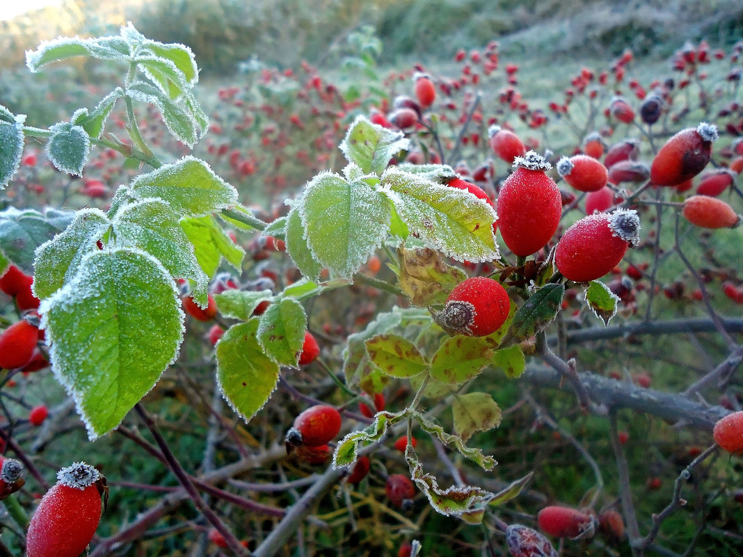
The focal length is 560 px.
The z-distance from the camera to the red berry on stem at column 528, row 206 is 112 mm.
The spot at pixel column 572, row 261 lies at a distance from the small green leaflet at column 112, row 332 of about 80 mm.
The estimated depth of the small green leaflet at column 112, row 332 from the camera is 87 mm.
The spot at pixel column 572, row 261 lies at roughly 105 mm from the camera.
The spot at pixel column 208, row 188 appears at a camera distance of 123 mm.
